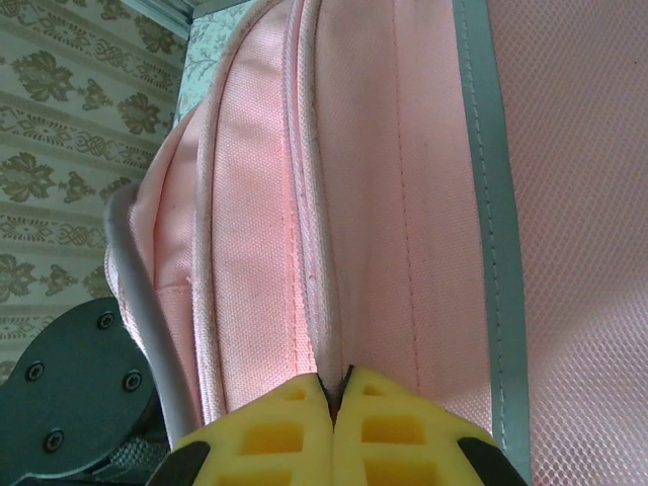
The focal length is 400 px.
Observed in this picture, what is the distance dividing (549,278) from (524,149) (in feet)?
0.112

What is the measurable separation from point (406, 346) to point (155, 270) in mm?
90

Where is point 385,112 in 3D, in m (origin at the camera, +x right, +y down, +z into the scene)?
(0.016, -0.037, 0.111)

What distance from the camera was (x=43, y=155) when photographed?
1.804 ft

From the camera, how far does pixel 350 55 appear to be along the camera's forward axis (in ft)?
0.351

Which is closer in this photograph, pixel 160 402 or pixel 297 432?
pixel 297 432

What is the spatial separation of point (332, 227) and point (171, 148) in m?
0.082

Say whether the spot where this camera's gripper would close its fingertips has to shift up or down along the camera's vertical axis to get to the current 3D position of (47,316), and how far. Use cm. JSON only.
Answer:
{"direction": "down", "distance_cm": 7.4}

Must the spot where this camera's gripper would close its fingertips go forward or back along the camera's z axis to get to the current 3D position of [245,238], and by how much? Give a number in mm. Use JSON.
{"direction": "forward", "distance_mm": 25}

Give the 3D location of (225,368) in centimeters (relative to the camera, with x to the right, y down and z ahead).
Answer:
(-3.0, 3.7, 11.6)

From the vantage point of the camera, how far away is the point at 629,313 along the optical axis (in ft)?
0.321

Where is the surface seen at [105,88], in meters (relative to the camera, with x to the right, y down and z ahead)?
(-0.340, -0.237, 0.602)

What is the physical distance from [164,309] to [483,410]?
102mm

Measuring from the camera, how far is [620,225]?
10.1 cm

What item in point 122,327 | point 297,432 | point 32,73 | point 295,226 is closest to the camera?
point 297,432

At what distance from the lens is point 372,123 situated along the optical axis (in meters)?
0.109

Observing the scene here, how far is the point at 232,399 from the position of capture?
115 mm

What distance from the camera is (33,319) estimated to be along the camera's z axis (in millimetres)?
567

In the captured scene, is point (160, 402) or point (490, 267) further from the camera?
point (160, 402)

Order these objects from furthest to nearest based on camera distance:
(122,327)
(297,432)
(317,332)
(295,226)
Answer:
(122,327), (295,226), (317,332), (297,432)

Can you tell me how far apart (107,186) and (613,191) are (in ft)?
2.216

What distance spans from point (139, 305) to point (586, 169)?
0.459 feet

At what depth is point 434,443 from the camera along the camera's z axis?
2.40 inches

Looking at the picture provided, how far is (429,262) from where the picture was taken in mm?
108

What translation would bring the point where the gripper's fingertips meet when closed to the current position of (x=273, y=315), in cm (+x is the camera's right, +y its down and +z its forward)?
(-1.6, -1.5, 2.0)

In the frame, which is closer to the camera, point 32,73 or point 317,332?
point 317,332

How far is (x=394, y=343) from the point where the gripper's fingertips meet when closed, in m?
0.022
